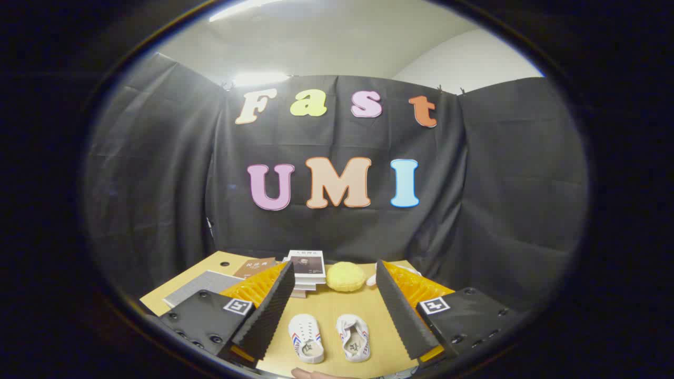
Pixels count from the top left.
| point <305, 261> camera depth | 67.1 centimeters |
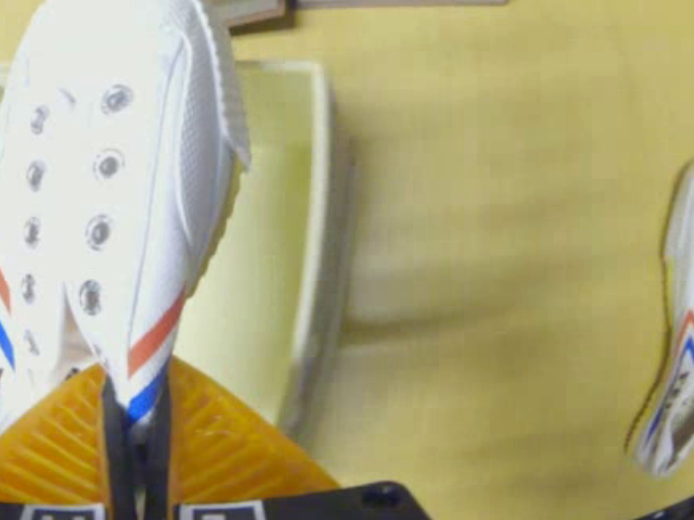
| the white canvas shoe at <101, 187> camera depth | 11.7 centimeters |
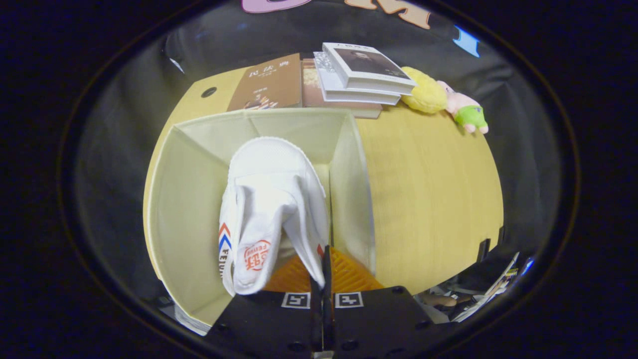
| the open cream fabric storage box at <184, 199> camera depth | 15.0 centimeters |
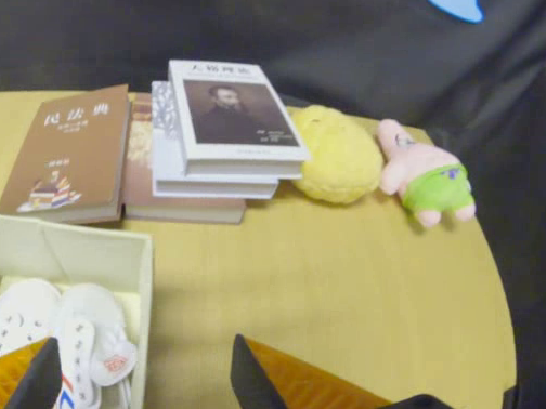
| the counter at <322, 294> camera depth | 42.6 centimeters |
